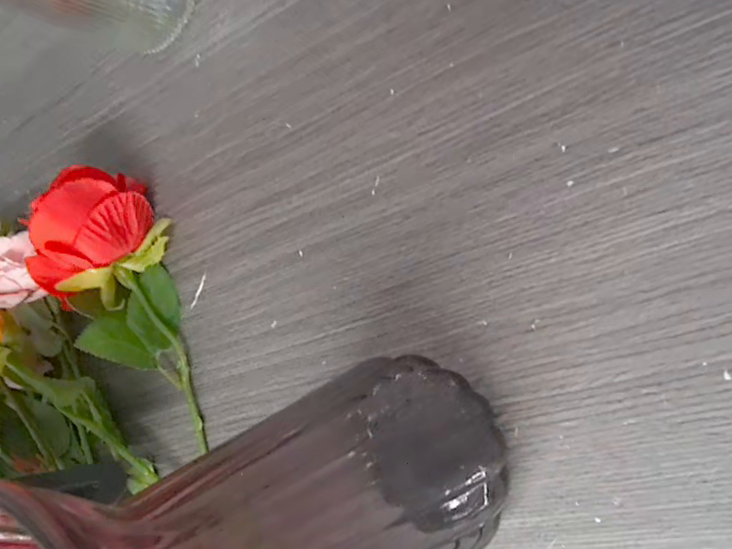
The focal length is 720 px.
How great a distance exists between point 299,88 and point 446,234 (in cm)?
11.3

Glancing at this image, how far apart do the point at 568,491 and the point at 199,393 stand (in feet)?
0.783

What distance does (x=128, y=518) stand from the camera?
19.4cm

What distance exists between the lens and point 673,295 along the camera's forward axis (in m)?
0.281

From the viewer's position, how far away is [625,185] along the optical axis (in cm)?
29.2

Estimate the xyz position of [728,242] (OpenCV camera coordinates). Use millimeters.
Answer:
(141, -11, 269)

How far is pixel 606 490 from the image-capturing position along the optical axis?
29.8cm

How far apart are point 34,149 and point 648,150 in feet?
1.380

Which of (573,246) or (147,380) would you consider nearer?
(573,246)

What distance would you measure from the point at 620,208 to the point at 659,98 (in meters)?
0.042

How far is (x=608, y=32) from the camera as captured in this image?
0.295 m

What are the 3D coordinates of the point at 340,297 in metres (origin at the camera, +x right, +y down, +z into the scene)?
(-0.013, 0.014, 0.380)

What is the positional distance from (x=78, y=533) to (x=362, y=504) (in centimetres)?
10.5

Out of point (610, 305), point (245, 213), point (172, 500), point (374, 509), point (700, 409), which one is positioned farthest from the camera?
point (245, 213)

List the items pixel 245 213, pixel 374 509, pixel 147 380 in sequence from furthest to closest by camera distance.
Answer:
1. pixel 147 380
2. pixel 245 213
3. pixel 374 509

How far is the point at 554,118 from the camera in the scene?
12.14 inches

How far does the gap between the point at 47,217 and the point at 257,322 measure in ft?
0.427

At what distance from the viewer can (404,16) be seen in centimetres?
35.1

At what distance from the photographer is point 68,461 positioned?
50.9 centimetres

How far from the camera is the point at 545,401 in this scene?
31.4 cm

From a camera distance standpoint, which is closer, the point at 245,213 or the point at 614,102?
the point at 614,102

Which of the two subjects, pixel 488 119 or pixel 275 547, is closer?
pixel 275 547

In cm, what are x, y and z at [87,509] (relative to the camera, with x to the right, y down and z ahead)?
(-6.9, 5.6, 18.1)
